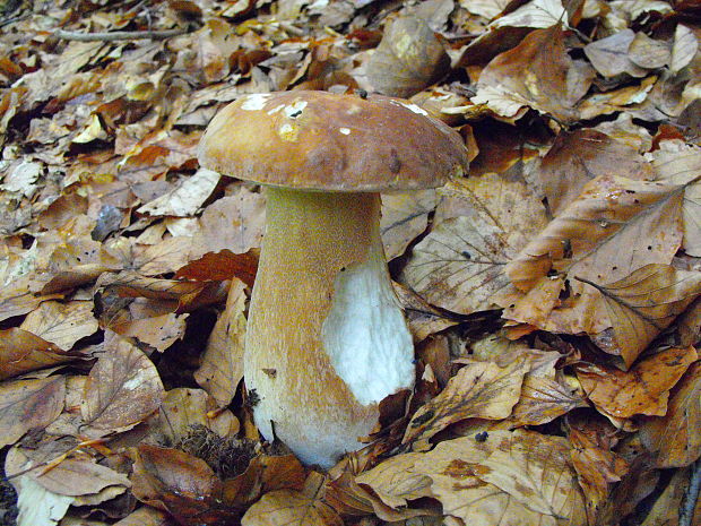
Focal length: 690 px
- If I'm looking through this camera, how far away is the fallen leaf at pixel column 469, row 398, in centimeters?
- It's about 26.5 cm away.
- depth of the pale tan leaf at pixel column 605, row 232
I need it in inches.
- The camera is 11.3 in from the pale tan leaf at pixel column 605, row 232.
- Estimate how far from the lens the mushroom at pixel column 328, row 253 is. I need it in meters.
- About 0.256 m from the camera.
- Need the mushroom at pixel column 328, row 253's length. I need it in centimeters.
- Around 13.8 cm long.
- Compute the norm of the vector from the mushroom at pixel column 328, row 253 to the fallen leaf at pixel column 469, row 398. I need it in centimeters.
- I get 7.8 cm.
